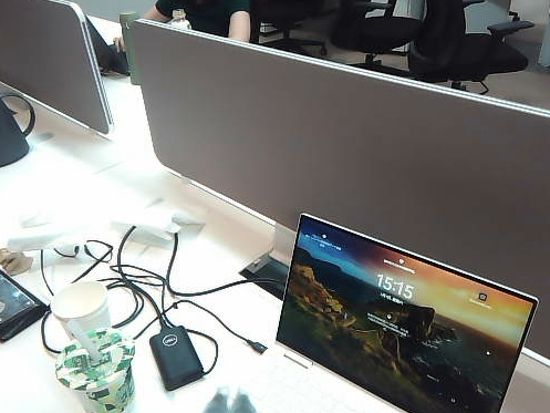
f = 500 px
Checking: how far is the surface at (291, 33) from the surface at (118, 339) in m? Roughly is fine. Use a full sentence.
As the crow flies, the surface at (291, 33) to the surface at (118, 339) is 3.73 m.
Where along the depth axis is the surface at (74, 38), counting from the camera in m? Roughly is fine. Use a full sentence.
Measured from the camera, the surface at (74, 38) is 1.19 m away.
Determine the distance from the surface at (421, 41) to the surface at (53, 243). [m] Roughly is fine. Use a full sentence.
Measured in 3D, the distance from the surface at (421, 41) to the surface at (53, 243) is 2.49 m.
